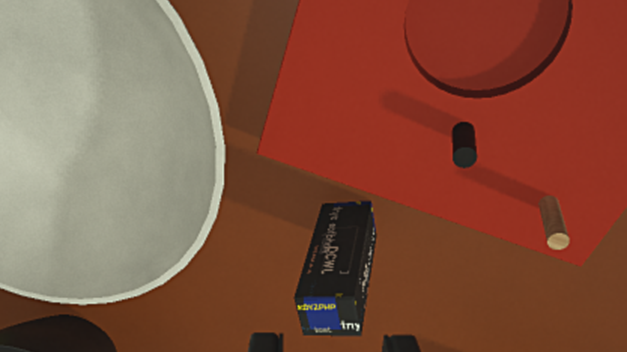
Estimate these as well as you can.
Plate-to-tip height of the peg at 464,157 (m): 0.02
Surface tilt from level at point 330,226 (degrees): 90
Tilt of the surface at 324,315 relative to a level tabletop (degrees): 0
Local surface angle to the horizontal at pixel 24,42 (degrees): 0
